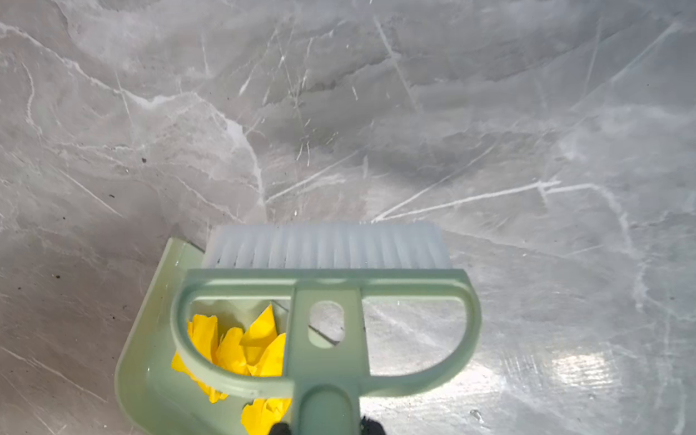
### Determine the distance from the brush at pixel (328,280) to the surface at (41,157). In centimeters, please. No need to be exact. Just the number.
28

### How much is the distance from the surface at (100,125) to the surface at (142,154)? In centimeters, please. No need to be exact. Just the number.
4

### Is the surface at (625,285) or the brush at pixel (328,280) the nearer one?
brush at pixel (328,280)

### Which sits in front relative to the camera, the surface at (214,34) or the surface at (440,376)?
surface at (440,376)

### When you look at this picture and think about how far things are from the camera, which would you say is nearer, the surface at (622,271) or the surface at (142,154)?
surface at (622,271)

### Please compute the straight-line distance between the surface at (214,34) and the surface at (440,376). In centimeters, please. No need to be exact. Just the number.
21

